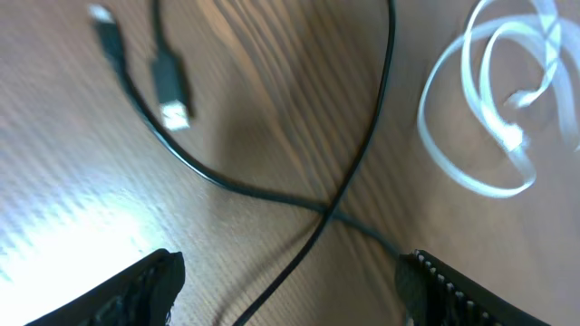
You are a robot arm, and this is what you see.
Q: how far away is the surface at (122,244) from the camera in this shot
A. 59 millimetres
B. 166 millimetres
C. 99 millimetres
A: B
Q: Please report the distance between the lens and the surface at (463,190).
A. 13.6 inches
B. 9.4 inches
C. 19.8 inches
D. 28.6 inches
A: B
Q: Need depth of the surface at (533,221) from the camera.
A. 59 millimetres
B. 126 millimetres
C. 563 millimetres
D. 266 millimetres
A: D
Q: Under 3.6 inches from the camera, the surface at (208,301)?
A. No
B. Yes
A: A
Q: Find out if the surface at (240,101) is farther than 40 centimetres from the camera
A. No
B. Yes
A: A
